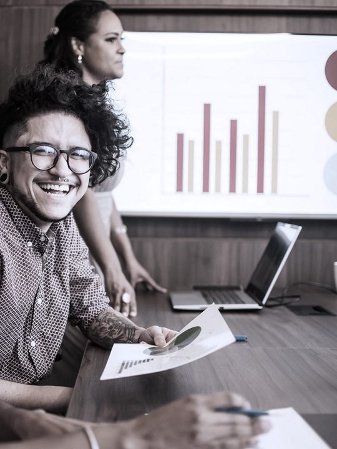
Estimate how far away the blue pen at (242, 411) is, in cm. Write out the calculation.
Edge pixels: (216, 408), (267, 415)
Real size across the view ≈ 6.7 cm
Size in the image = √((267 − 216)² + (415 − 408)²) = 51 px
Focal length ≈ 620 px
Depth = focal length × real size ÷ size in the image = 620 × 6.7 ÷ 51 = 81.5 cm
